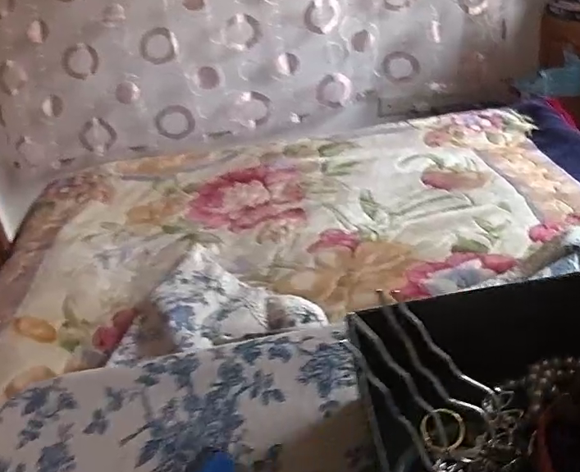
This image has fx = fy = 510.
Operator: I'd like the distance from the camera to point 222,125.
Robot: The depth is 2.03 m.
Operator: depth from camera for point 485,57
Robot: 1.95 m from the camera.
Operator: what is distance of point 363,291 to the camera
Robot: Estimated at 0.76 m.
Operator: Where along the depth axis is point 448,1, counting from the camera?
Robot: About 1.84 m from the camera.
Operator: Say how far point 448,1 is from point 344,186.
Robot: Straight line: 1.23 m.
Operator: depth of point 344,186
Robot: About 1.10 m.
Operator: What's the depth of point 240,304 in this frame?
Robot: Approximately 0.76 m.
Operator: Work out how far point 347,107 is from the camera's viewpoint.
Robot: Its depth is about 2.06 m.
